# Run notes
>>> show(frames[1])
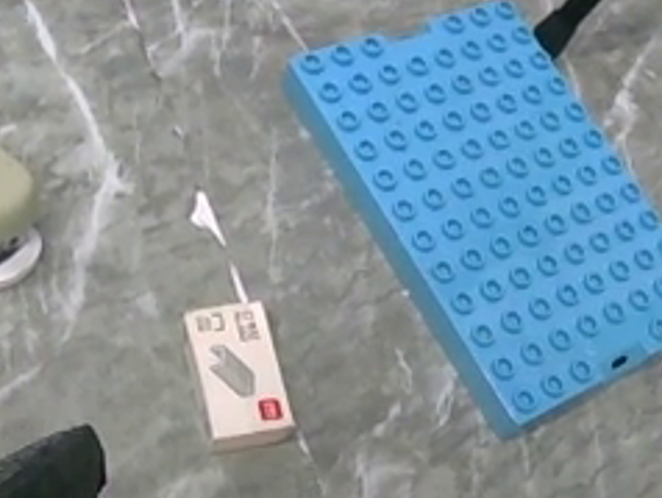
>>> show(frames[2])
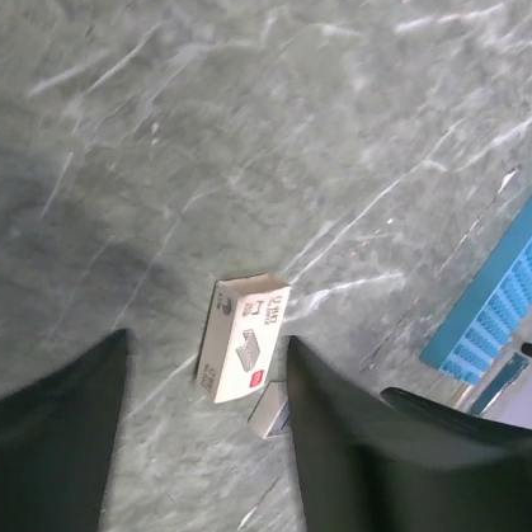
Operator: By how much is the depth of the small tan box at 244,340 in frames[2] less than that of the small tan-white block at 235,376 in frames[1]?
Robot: 198 mm
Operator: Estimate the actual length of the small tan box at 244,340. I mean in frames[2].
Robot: Approximately 57 mm
